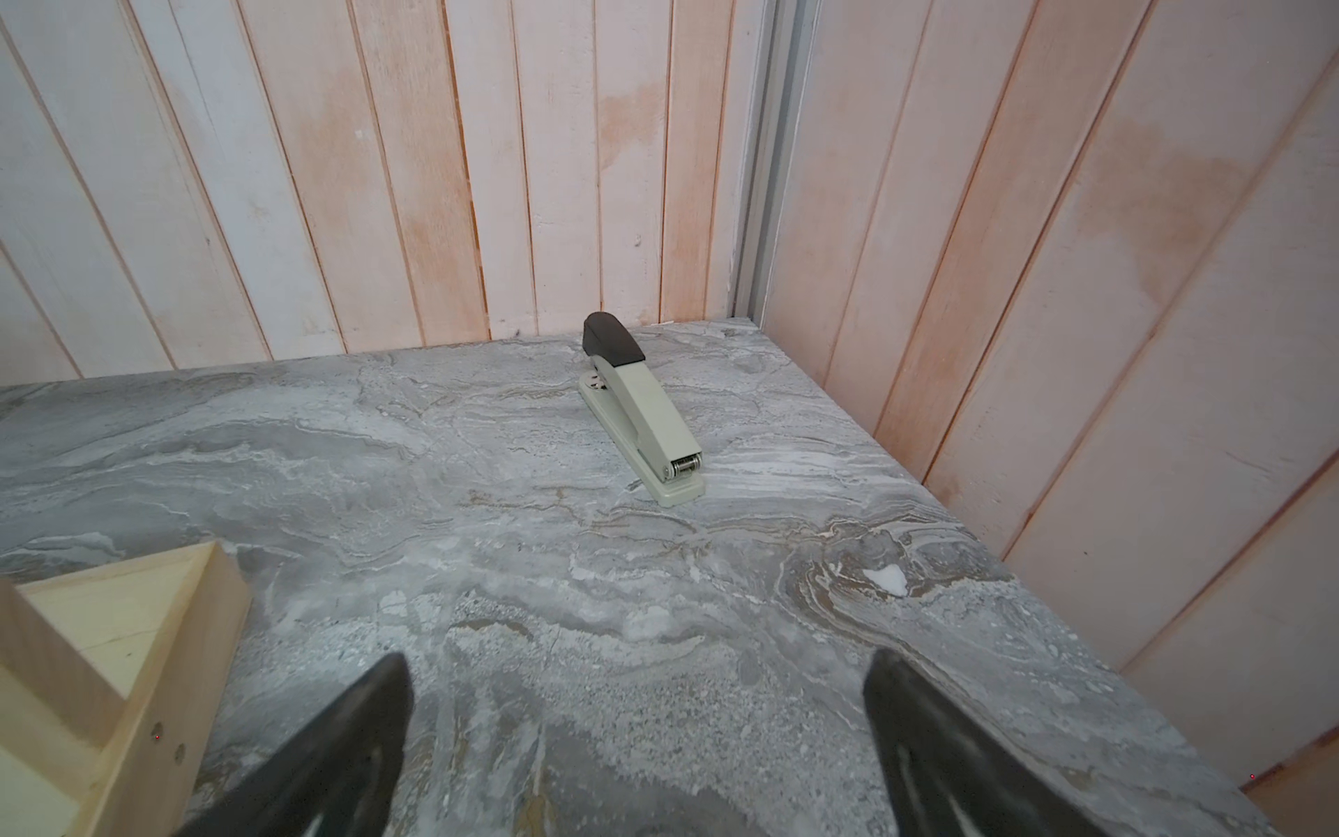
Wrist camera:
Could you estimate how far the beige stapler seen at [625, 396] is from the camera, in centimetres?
~32 cm
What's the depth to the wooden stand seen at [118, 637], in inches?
~8 in
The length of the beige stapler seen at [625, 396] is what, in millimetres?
~146 mm
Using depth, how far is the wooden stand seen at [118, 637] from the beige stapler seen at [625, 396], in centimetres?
~26 cm
